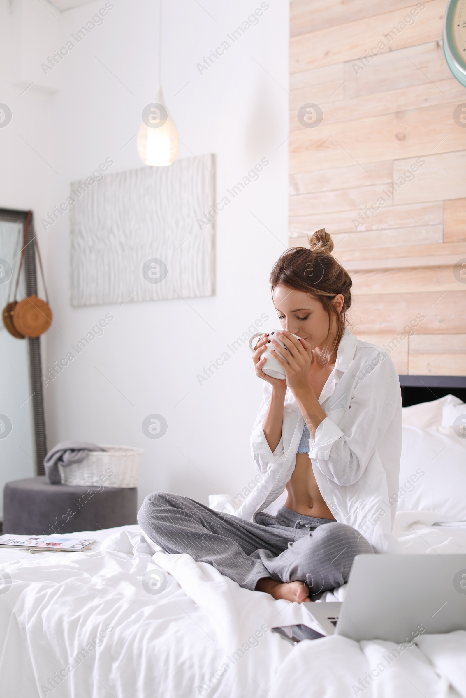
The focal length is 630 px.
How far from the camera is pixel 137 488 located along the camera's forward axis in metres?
3.09

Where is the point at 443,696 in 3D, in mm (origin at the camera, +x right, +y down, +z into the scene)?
(288, 478, 858)

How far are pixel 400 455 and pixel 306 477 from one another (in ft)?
0.95

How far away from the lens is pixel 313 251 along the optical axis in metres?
1.63

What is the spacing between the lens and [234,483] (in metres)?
3.01

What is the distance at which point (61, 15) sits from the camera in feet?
12.2

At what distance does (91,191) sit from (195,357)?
1.21 meters

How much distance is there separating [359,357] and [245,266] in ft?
4.90

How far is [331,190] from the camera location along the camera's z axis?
261cm

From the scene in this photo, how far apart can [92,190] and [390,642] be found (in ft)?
10.2

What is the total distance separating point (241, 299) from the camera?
2996 millimetres

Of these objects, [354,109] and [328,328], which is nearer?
[328,328]

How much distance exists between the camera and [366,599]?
0.99m

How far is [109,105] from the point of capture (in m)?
3.51

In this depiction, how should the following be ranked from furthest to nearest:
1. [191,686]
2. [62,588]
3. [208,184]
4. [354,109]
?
[208,184]
[354,109]
[62,588]
[191,686]

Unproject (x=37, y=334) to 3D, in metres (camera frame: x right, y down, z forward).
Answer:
(-1.14, -0.08, 3.64)

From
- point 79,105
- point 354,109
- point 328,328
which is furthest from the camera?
point 79,105

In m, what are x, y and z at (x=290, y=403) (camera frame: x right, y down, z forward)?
(0.15, 0.15, 1.67)

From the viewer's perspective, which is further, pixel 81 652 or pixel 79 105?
pixel 79 105

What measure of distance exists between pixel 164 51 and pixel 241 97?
592 millimetres

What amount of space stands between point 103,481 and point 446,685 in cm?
223

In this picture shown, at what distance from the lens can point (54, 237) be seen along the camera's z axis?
3814 millimetres

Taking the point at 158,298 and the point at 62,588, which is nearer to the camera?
the point at 62,588
